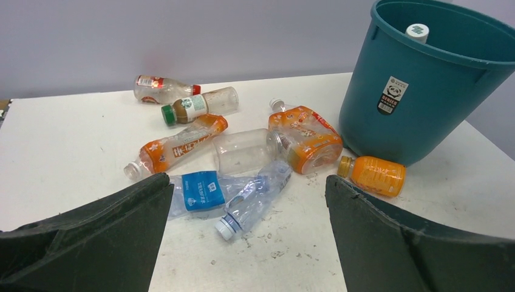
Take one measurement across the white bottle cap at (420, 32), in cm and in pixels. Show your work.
True size ≈ 3.1 cm
Opposite edges: (408, 26), (427, 36)
Size in the image = sqrt((427 - 408)^2 + (36 - 26)^2) = 21 px
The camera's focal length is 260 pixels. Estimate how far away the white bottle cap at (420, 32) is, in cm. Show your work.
Depth = focal length * true size / size in the image = 260 * 3.1 / 21 = 38.4 cm
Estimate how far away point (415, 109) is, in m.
0.418
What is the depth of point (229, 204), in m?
0.420
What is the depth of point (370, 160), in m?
0.498
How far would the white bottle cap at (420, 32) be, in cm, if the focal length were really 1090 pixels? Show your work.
Depth = focal length * true size / size in the image = 1090 * 3.1 / 21 = 160.9 cm
